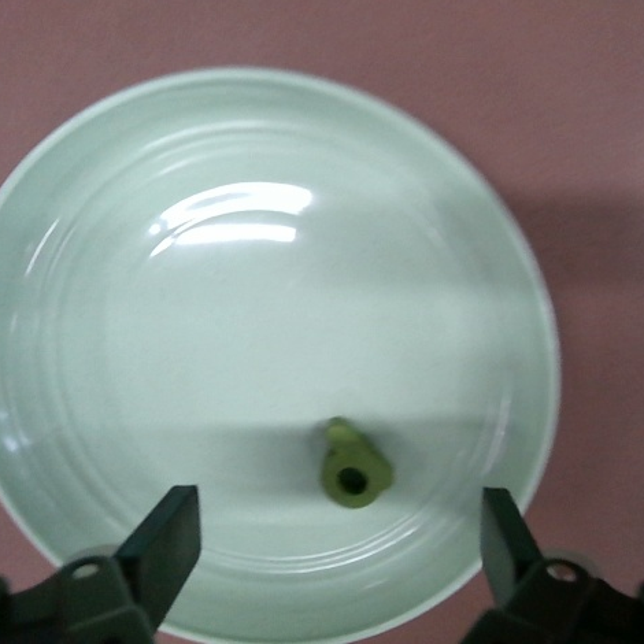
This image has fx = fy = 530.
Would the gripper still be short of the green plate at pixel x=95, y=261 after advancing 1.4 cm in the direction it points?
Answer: Yes.
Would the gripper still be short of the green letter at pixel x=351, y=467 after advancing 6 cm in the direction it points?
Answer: No.
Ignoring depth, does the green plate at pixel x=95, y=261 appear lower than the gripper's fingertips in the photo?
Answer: No.
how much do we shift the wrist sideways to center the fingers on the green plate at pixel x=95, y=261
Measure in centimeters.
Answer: Left by 8.9 cm.
